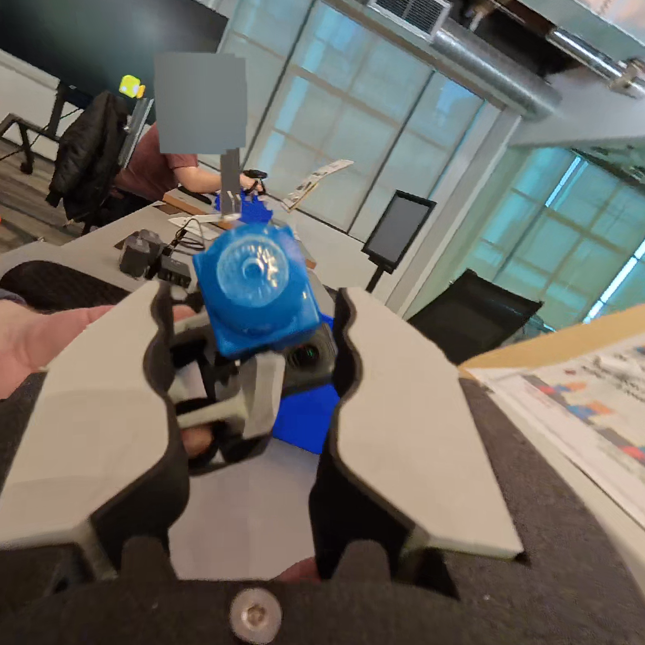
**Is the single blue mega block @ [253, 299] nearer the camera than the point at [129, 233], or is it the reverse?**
The single blue mega block @ [253, 299].

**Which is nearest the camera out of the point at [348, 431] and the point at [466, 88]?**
The point at [348, 431].

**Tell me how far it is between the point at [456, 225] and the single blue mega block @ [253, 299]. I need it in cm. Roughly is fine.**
550 centimetres.

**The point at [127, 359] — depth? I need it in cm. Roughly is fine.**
9 centimetres.

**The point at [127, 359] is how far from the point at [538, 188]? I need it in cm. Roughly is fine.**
618 centimetres.

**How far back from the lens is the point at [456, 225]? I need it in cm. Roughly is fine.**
527 centimetres.

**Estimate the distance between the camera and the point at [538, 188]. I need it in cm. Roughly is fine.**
551 centimetres.

